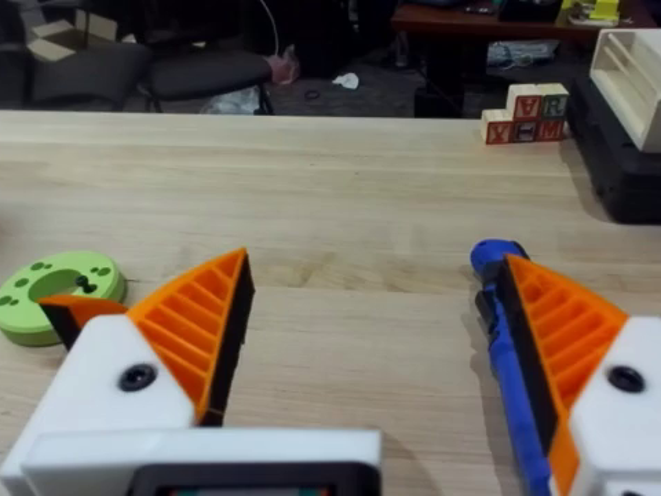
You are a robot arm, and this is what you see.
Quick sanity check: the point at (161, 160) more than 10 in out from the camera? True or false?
True.

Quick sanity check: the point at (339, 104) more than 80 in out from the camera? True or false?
True.

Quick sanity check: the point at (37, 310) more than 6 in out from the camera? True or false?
True.

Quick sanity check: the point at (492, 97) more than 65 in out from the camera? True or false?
True.

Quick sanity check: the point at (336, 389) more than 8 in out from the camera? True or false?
True.

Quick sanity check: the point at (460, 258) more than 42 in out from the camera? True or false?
False.

